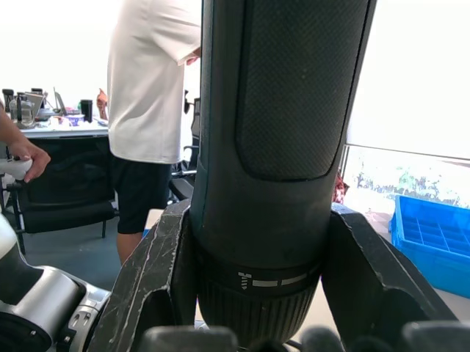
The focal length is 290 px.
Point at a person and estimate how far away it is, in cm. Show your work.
Position in the image: (155, 88)
Opposite edges: (109, 122), (180, 136)
Span in pixels = sqrt((180 - 109)^2 + (136 - 122)^2) = 72 px
Actual span ≈ 24.6 cm
Distance = focal length * actual span / span in pixels = 290 * 24.6 / 72 = 99.1 cm
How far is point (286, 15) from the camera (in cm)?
5.2
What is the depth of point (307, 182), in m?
0.065
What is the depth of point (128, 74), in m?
0.917
